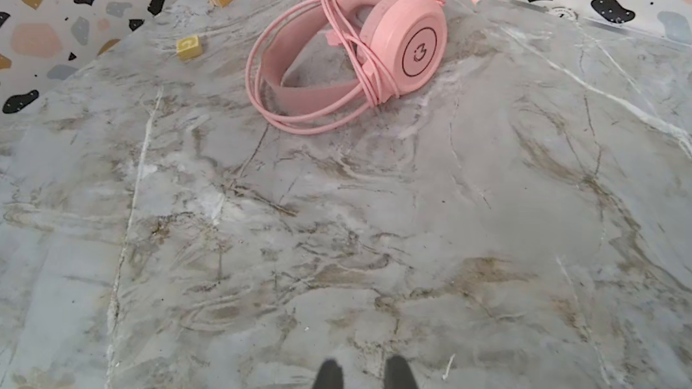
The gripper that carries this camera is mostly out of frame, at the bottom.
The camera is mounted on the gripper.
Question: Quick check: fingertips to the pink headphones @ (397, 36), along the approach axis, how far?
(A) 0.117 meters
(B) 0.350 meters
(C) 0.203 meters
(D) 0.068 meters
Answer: B

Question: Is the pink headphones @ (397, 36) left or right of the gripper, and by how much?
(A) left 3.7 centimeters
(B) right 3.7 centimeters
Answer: B

